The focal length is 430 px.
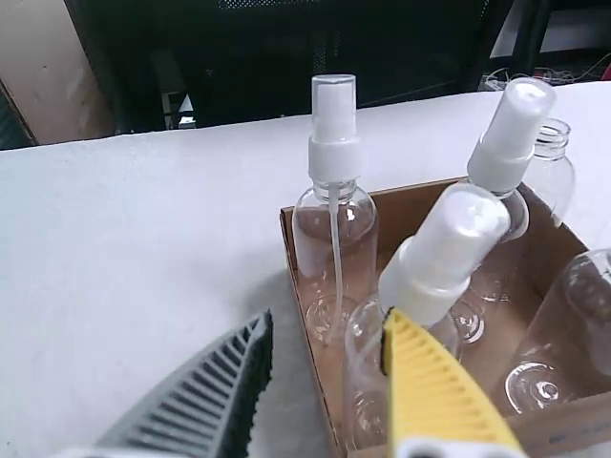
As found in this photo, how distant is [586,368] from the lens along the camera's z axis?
7.03 inches

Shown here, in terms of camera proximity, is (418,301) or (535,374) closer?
(418,301)

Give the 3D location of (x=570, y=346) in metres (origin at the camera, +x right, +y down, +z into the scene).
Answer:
(0.111, 0.049, 0.182)

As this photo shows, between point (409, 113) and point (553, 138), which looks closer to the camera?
point (553, 138)

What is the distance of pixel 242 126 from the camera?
482mm

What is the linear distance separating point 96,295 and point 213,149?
20.0 cm

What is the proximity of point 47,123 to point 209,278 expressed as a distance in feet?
3.405

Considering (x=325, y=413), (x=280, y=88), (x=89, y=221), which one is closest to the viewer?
(x=325, y=413)

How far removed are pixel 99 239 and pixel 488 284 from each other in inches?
11.59

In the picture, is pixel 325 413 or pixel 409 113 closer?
pixel 325 413

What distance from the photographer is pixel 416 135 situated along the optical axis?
0.447 m

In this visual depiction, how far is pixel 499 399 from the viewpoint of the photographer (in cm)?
22.9

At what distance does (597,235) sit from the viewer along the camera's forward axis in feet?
1.044

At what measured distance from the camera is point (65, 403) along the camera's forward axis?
24.6cm

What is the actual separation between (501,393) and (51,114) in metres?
1.238

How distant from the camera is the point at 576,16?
2.111m

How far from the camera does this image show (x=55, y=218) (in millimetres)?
375

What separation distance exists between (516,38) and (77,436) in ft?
8.342

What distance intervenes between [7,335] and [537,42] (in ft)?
8.163

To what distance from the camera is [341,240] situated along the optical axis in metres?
0.210

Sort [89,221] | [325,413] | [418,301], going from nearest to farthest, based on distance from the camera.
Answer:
[418,301] < [325,413] < [89,221]

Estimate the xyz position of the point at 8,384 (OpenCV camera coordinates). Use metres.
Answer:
(-0.179, 0.092, 0.257)

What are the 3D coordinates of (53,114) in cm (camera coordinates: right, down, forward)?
(-66.5, -30.5, 113.4)
